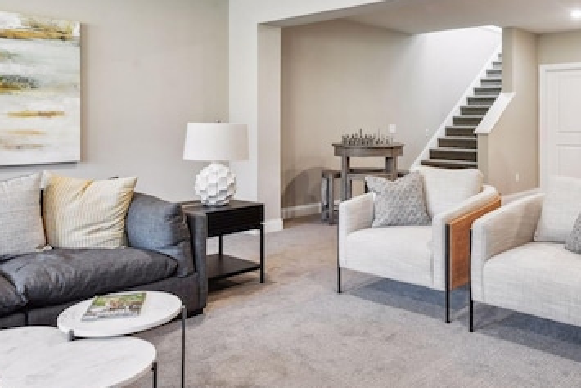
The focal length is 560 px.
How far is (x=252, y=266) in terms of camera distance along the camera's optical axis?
13.8 ft

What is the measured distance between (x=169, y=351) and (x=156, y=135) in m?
2.94

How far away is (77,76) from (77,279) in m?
2.45

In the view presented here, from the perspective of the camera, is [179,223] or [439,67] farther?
[439,67]

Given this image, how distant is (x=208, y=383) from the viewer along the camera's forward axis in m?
2.69

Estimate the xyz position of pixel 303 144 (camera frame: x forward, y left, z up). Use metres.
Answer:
(6.88, -0.17, 0.61)

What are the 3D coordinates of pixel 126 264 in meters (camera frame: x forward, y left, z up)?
(3.31, 0.88, -0.37)

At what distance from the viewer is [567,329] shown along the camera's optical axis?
309 centimetres

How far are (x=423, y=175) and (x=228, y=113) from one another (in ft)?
9.20

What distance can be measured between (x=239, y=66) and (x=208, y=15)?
61cm

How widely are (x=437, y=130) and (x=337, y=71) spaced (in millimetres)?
2411

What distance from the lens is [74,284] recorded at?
10.2 ft

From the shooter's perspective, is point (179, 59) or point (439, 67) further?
point (439, 67)

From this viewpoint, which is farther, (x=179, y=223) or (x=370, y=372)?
(x=179, y=223)

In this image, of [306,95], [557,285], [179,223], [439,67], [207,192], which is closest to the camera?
[557,285]

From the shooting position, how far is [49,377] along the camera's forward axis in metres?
1.87

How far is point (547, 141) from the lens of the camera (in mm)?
7983

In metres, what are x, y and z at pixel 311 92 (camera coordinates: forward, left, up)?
(6.86, -0.27, 1.26)

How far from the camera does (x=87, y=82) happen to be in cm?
511

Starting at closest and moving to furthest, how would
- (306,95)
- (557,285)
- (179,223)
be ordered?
(557,285) → (179,223) → (306,95)

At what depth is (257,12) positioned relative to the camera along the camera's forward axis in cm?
567

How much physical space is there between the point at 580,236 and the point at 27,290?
284 centimetres

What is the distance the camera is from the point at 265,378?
270cm
